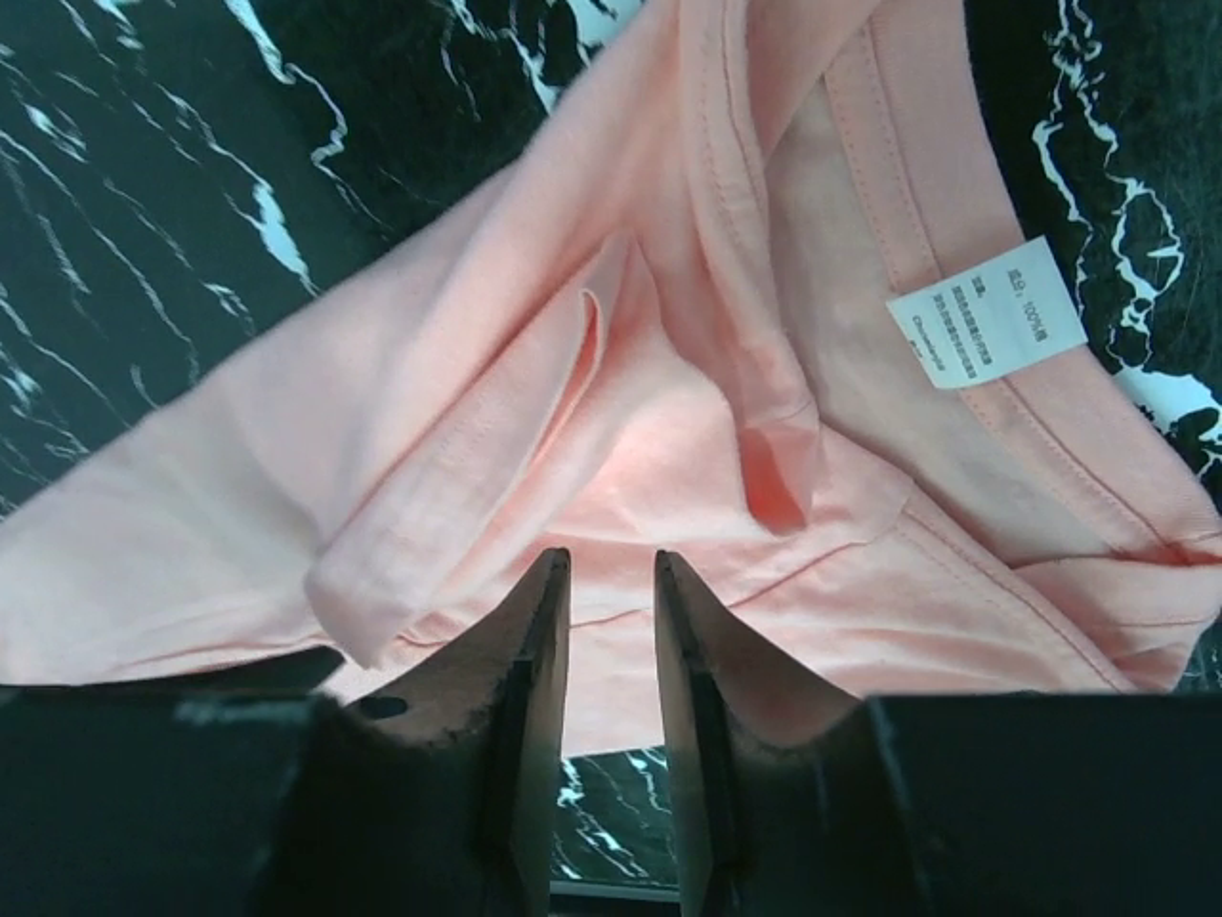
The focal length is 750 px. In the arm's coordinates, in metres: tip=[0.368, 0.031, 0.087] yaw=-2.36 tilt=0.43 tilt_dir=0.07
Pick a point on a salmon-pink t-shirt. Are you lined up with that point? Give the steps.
Salmon-pink t-shirt: pixel (638, 352)
Where the gripper would land: (679, 433)
Offset right in the picture ≈ -0.010 m
Offset up in the picture ≈ 0.023 m
Picture right, in the arm's axes = (cos(yaw), sin(yaw)) = (cos(-2.36), sin(-2.36)) = (-0.710, -0.704)
Picture up, in the arm's axes = (-sin(yaw), cos(yaw)) = (0.704, -0.710)
Move = offset right × picture right + offset up × picture up = -0.010 × (-0.710, -0.704) + 0.023 × (0.704, -0.710) = (0.023, -0.009) m
Target = tip + move = (0.368, 0.031) + (0.023, -0.009) = (0.391, 0.022) m
Length of the move = √(0.023² + (-0.009)²) = 0.025 m
Lined up (within 0.02 m)? 0.025 ≥ 0.02, so no
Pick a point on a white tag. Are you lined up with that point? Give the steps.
White tag: pixel (999, 316)
Where the gripper would land: (679, 433)
Offset right in the picture ≈ 0.067 m
Offset up in the picture ≈ 0.036 m
Picture right, in the arm's axes = (cos(yaw), sin(yaw)) = (cos(-2.36), sin(-2.36)) = (-0.710, -0.704)
Picture up, in the arm's axes = (-sin(yaw), cos(yaw)) = (0.704, -0.710)
Move = offset right × picture right + offset up × picture up = 0.067 × (-0.710, -0.704) + 0.036 × (0.704, -0.710) = (-0.022, -0.073) m
Target = tip + move = (0.368, 0.031) + (-0.022, -0.073) = (0.346, -0.042) m
Length of the move = √((-0.022)² + (-0.073)²) = 0.076 m
Lined up (within 0.02 m)? 0.076 ≥ 0.02, so no
